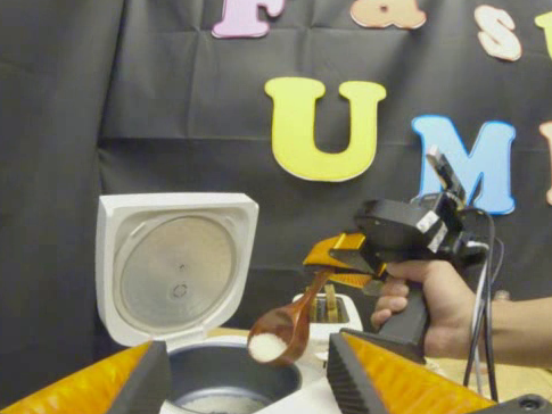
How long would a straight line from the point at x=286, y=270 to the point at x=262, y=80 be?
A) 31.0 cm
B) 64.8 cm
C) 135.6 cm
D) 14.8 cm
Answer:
B) 64.8 cm
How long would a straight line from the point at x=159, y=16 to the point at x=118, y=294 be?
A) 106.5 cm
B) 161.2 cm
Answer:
A) 106.5 cm
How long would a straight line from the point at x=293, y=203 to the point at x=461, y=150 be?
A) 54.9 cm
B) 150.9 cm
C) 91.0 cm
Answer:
A) 54.9 cm
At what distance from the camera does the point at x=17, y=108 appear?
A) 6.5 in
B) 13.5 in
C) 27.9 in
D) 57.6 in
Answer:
C) 27.9 in
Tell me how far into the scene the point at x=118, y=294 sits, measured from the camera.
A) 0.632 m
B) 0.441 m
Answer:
B) 0.441 m
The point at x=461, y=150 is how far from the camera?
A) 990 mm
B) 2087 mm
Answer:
A) 990 mm
